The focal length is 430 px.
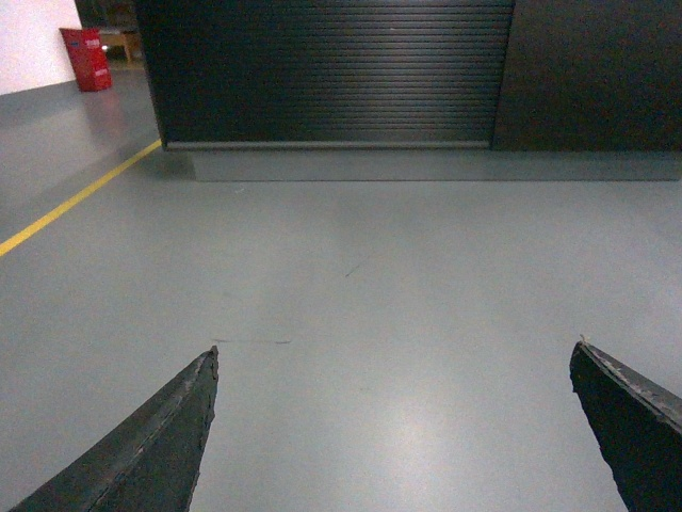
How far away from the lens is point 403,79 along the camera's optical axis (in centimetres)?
159.3

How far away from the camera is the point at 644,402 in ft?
0.248

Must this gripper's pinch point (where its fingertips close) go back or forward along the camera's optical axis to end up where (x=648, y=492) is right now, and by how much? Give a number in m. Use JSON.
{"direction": "back", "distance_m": 0.027}

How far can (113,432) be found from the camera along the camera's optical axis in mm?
72

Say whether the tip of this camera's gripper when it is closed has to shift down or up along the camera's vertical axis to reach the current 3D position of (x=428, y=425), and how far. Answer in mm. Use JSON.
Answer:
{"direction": "down", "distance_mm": 276}

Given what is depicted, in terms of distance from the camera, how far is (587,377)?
0.302ft

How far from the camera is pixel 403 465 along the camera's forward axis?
2.387 feet

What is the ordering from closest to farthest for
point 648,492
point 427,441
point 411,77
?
1. point 648,492
2. point 427,441
3. point 411,77

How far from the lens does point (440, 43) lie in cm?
153.4

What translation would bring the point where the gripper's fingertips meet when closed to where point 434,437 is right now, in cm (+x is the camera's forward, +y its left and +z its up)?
(67.1, -14.3, -29.1)

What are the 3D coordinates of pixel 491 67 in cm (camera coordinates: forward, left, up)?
(158.8, -52.9, 73.9)

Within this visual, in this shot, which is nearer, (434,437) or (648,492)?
(648,492)

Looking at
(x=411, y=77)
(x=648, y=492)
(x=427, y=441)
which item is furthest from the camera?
(x=411, y=77)

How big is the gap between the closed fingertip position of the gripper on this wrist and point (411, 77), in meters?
1.710

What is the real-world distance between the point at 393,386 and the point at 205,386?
0.814m

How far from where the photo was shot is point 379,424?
2.595 feet

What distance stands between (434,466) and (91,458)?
751 millimetres

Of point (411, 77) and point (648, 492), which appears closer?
point (648, 492)

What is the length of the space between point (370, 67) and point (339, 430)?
1307mm

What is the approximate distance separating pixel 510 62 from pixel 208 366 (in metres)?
1.807

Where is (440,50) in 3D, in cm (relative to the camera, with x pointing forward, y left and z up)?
(154.3, -32.8, 78.0)

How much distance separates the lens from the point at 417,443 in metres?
0.762

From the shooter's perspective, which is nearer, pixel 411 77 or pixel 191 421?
pixel 191 421

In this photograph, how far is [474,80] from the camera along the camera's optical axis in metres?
1.598

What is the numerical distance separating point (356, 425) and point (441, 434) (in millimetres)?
156

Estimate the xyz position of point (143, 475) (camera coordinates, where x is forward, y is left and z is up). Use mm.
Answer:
(69, 34, -35)
